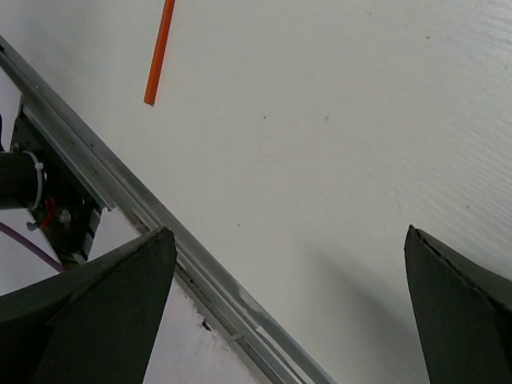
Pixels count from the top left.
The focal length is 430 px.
Need depth of the red chopstick from the camera. Reply in plain English.
The red chopstick lies at roughly 0.350m from the camera.

Measure the sideways offset of the red chopstick from the jaws. Reply in plain English.
Measured left/right from the fingertips, the red chopstick sits 0.118m to the left.

